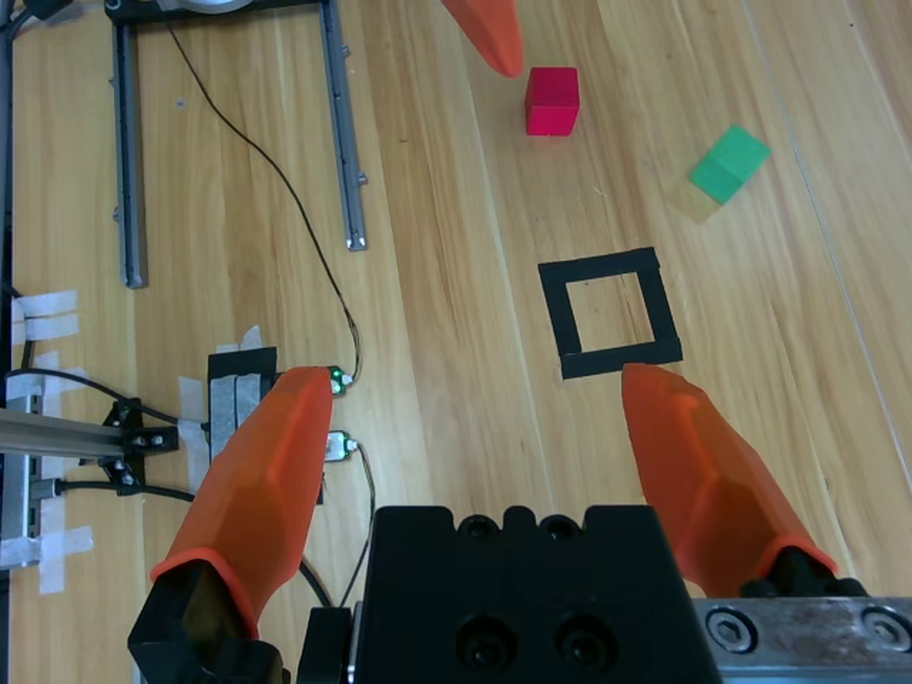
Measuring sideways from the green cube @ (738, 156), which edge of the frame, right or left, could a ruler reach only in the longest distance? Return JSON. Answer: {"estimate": "left"}
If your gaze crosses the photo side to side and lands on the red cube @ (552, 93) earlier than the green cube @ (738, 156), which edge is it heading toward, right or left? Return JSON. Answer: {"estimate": "right"}
